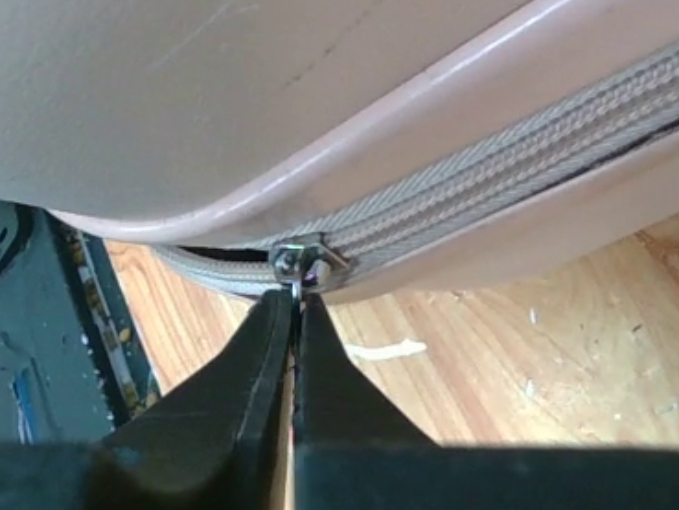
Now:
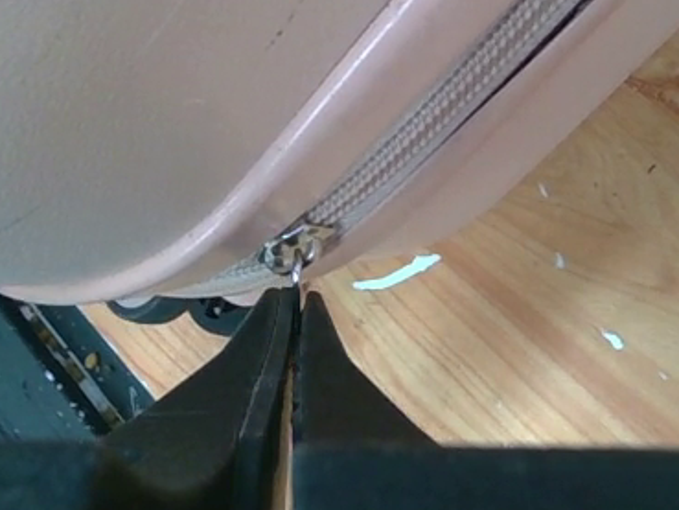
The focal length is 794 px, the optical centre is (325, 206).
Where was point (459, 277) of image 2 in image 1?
[437, 372]
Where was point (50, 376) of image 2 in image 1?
[85, 340]
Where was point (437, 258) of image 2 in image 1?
[422, 347]
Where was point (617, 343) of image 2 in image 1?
hidden
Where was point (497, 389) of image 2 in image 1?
hidden
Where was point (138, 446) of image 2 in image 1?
on the gripper
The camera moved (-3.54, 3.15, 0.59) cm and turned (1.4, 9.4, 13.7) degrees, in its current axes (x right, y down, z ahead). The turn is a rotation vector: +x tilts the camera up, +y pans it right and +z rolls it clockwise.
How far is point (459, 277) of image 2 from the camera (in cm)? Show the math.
Same point in image 1: (437, 372)
Lens distortion: small
With the camera's turn undone = (437, 372) rotated by (-1.4, -9.4, -13.7) degrees = (345, 374)
Parallax in x = 345 - 459 = -114 px
Pixels from centre = 345 - 325 = 20 px
Depth = (focal length * move right - pixels from centre * move ahead) / parallax = (794 * (-3.54) - 20 * 0.59) / (-114) = (-2810.76 - 11.8) / (-114) = -2822.56 / (-114) = 24.8 cm
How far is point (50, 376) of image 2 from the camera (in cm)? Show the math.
Same point in image 1: (85, 340)
Lens distortion: small
With the camera's turn undone = (85, 340) rotated by (-1.4, -9.4, -13.7) degrees = (-22, 442)
Parallax in x = -22 - 50 = -72 px
Pixels from centre = -22 - 325 = -347 px
Depth = (focal length * move right - pixels from centre * move ahead) / parallax = (794 * (-3.54) - (-347) * 0.59) / (-72) = (-2810.76 - (-204.73)) / (-72) = -2606.03 / (-72) = 36.2 cm
